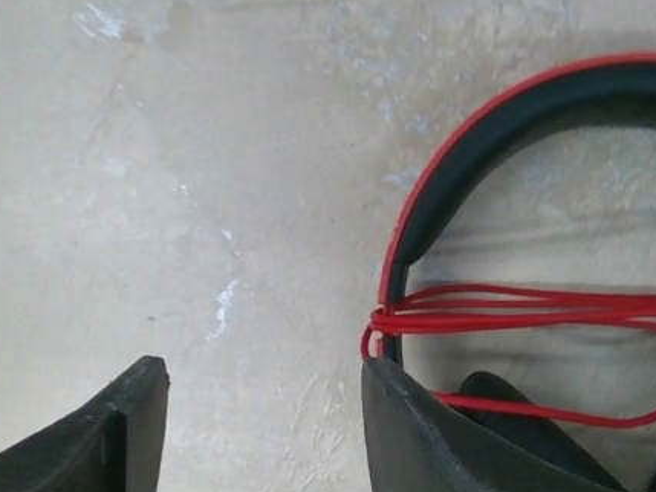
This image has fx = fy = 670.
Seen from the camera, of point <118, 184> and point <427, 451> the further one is point <118, 184>.
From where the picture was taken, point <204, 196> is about 28.8 cm away.
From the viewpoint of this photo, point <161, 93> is 28.8 cm away.
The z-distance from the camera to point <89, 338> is 30.0 cm.
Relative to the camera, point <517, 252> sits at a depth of 26.8 cm.
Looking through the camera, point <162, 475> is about 29.8 cm away.
